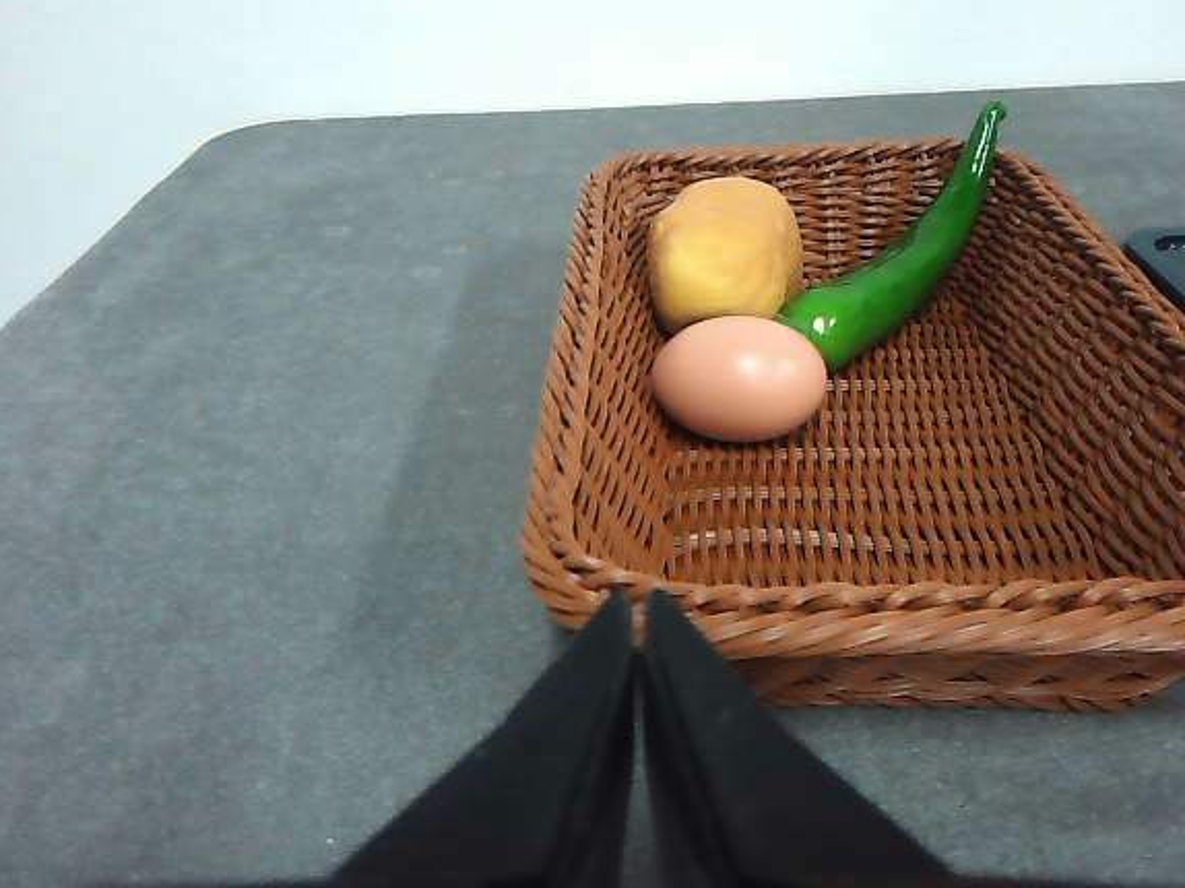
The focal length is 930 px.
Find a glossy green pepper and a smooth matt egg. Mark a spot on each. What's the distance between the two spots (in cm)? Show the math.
Glossy green pepper: pixel (851, 314), depth: about 35.4 cm
Smooth matt egg: pixel (740, 381), depth: about 30.7 cm
Offset in the image plane: about 5.4 cm
Depth offset = 35.4 - 30.7 = 4.7 cm
Straight-line distance = sqrt(offset in the image plane^2 + depth offset^2) = sqrt(5.4^2 + 4.7^2) = 7.2 cm
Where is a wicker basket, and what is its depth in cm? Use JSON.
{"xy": [1025, 511], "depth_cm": 30.0}
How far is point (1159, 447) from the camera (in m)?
0.273
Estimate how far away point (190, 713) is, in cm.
25.5
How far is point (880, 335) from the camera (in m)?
0.367
